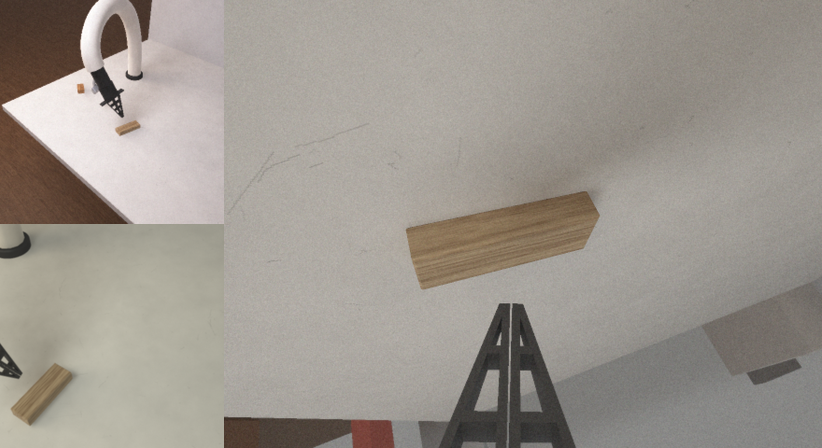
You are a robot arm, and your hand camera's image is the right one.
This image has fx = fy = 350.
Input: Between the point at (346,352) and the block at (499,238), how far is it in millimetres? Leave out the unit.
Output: 193
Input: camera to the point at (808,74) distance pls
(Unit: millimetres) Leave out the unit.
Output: 179
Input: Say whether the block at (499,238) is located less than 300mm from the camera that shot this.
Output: yes
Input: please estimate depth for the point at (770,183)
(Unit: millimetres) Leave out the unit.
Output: 282
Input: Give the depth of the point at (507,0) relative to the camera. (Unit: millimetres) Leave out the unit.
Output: 101
